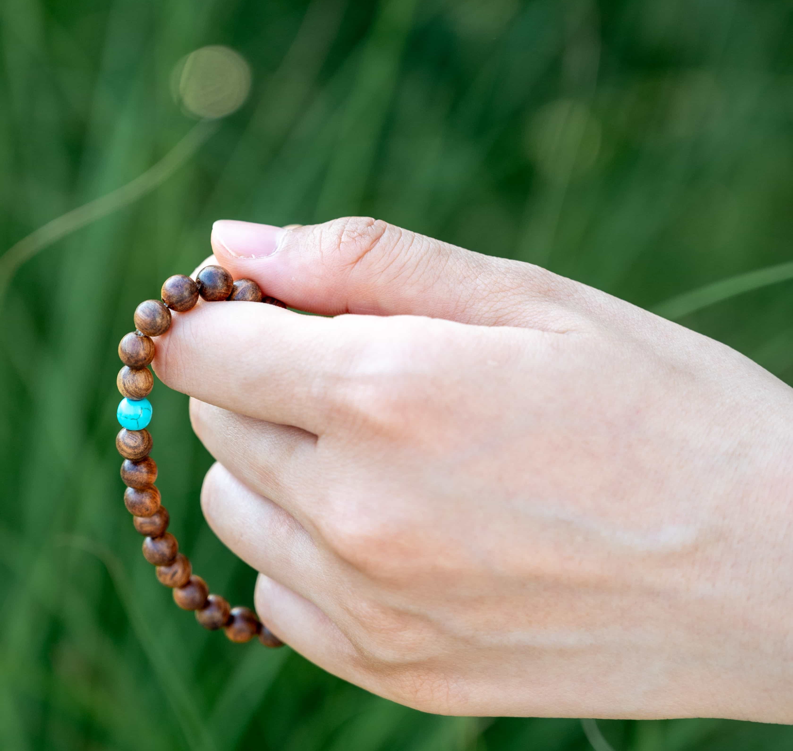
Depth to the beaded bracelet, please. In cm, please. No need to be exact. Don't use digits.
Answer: Twenty-four centimetres.
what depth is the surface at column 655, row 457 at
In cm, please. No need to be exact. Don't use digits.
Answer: Twenty-one centimetres.
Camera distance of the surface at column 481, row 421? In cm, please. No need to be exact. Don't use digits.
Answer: Twenty centimetres.
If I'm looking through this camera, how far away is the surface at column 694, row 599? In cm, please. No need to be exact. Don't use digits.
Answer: Twenty-one centimetres.
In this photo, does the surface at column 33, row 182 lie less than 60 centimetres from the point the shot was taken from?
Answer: Yes.
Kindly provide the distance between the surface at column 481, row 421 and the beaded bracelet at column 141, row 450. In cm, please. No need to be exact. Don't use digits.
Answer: Eight centimetres.
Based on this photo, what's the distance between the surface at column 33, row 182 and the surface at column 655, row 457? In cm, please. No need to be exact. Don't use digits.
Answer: Twenty-one centimetres.
